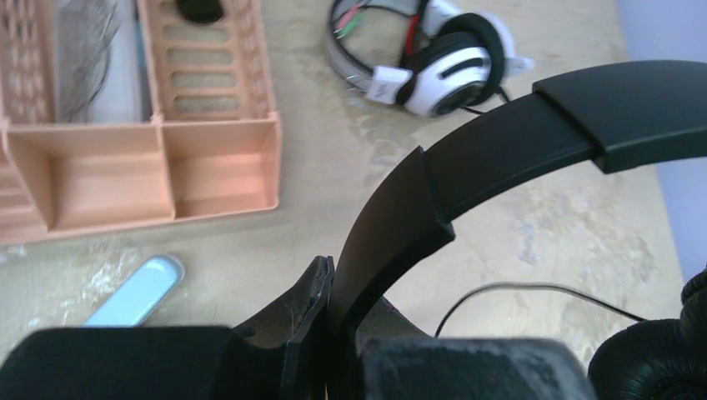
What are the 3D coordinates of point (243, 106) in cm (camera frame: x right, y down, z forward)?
(-11.4, -9.6, 35.2)

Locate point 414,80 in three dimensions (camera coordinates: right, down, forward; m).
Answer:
(0.057, -0.125, 0.364)

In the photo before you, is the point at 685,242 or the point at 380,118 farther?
the point at 685,242

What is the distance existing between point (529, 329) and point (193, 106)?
0.473 meters

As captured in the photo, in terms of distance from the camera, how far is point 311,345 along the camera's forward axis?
0.061 metres

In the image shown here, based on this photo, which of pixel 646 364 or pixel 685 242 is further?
pixel 685 242

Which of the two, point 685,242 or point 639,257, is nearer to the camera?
point 639,257

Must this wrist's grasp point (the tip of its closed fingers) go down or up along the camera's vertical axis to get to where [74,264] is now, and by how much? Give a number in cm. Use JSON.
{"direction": "down", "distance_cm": 2.4}

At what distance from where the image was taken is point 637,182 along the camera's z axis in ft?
1.984

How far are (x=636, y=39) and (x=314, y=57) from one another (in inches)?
25.06

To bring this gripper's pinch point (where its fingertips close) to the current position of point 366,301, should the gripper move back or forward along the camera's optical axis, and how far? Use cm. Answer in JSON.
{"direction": "back", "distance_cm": 7.5}

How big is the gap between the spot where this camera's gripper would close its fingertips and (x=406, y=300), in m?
0.268

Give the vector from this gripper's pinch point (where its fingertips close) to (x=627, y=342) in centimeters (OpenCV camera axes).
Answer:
(12.1, 3.4, 0.1)

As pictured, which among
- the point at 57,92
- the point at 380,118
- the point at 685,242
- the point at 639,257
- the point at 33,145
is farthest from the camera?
the point at 685,242

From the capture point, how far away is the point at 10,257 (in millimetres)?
268

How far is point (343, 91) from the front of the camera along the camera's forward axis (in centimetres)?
40.4

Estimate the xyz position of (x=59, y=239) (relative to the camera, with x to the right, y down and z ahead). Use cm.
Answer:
(-23.8, 2.9, 28.1)

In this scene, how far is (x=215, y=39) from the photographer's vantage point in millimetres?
351

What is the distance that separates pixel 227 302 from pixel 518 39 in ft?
1.769

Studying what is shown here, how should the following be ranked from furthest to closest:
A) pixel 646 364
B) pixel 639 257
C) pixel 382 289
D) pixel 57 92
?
pixel 639 257
pixel 57 92
pixel 646 364
pixel 382 289

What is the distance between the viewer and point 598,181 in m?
0.563

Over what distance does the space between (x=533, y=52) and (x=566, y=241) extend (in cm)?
29.0

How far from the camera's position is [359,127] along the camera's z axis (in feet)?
1.330

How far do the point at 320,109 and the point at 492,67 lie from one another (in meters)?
0.191

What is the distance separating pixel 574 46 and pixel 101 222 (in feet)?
2.293

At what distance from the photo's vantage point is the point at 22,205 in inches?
10.42

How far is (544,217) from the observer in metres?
0.501
